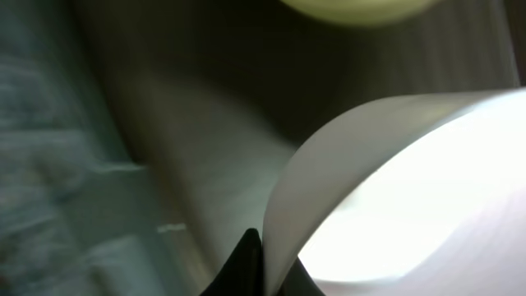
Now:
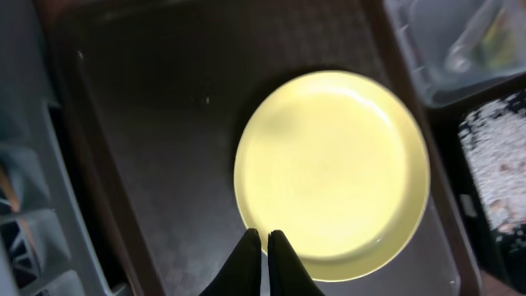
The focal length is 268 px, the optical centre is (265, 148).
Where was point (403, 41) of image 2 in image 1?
out of view
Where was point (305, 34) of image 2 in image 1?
out of view
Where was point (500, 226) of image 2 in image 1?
out of view
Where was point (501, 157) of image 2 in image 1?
out of view
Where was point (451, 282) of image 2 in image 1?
out of view
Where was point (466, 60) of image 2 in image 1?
out of view
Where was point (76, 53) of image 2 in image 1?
out of view
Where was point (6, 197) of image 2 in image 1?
out of view
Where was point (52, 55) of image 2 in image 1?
out of view
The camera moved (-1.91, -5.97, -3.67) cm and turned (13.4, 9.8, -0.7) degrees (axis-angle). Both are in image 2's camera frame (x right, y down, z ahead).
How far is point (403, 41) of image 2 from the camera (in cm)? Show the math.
Same point in image 1: out of view, so can't triangulate
Depth by eye ~ 27.6 cm
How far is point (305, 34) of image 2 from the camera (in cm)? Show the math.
Same point in image 1: out of view, so can't triangulate
Depth by eye ~ 25.9 cm
